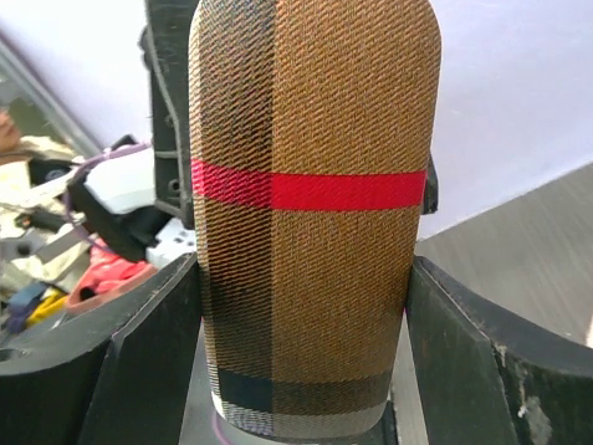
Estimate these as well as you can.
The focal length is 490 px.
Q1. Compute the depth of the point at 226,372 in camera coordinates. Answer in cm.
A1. It's 15.1 cm away.

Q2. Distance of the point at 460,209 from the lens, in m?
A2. About 0.805 m from the camera.

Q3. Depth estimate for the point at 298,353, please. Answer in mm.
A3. About 139 mm.

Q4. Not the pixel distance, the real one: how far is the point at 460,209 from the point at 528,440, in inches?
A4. approx 30.7 in

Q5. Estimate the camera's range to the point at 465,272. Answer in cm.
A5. Close to 69.3 cm.

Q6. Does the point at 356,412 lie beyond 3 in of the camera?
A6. yep

